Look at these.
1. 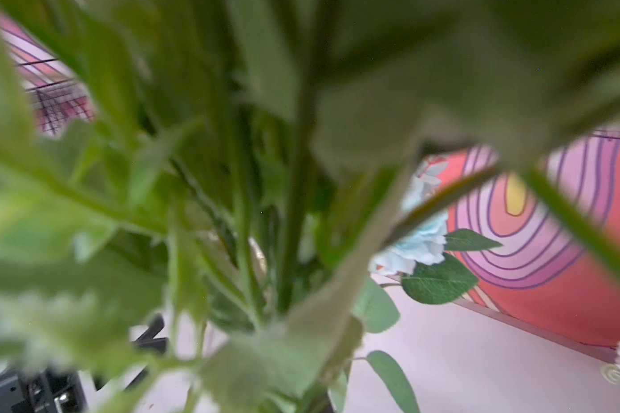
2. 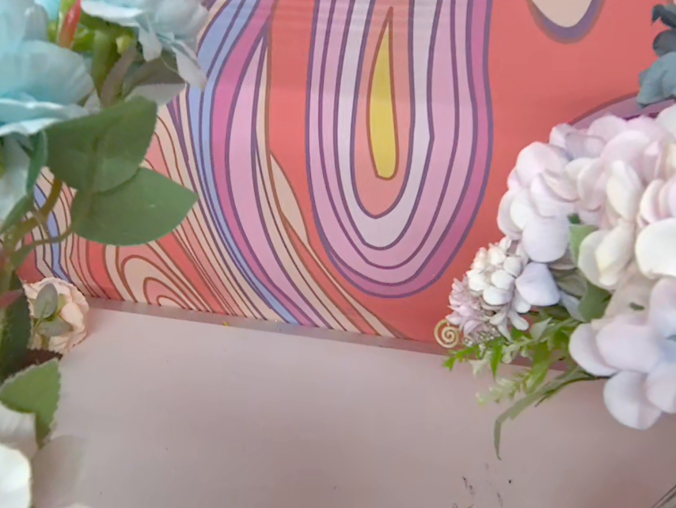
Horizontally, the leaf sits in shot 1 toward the right.
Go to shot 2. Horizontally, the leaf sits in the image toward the left.
